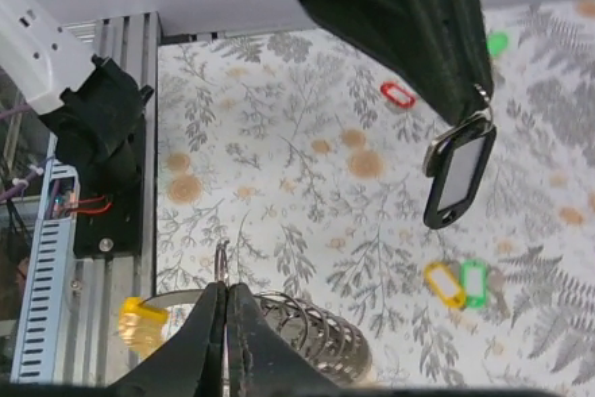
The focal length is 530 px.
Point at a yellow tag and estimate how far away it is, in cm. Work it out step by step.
Position in the image: (440, 278)
Opposite edges: (430, 265), (460, 307)
Size in the image = sqrt((460 - 430)^2 + (307 - 265)^2) = 52 px
Physical size: about 4.7 cm
Distance from the camera = focal length * physical size / size in the image = 530 * 4.7 / 52 = 47.9 cm
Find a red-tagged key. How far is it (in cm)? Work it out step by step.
Position in the image: (390, 89)
Opposite edges: (382, 84), (412, 105)
Size in the image = sqrt((412 - 382)^2 + (105 - 84)^2) = 37 px
Physical size: about 4.6 cm
Distance from the camera = focal length * physical size / size in the image = 530 * 4.6 / 37 = 65.9 cm
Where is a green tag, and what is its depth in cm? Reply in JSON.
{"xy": [474, 272], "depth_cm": 49.9}
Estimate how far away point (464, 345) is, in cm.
46.6
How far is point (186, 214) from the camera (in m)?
0.567
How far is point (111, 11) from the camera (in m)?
0.760
